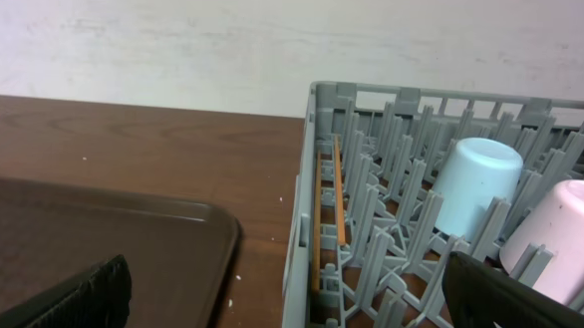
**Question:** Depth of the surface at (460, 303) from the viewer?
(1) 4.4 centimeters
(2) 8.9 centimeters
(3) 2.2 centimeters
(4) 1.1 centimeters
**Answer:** 2

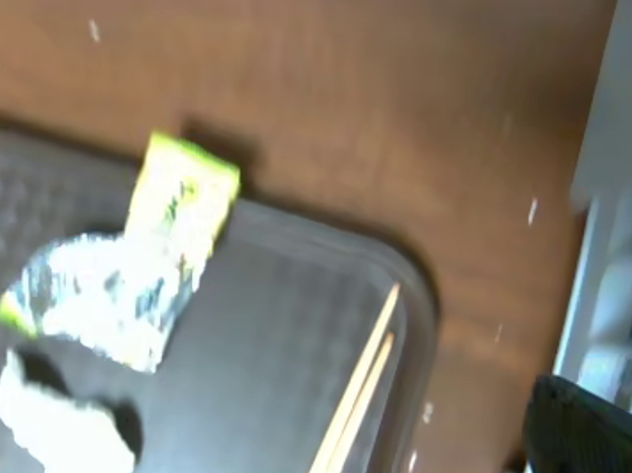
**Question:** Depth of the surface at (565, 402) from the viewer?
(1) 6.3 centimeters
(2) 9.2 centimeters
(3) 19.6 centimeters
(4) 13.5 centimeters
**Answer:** 2

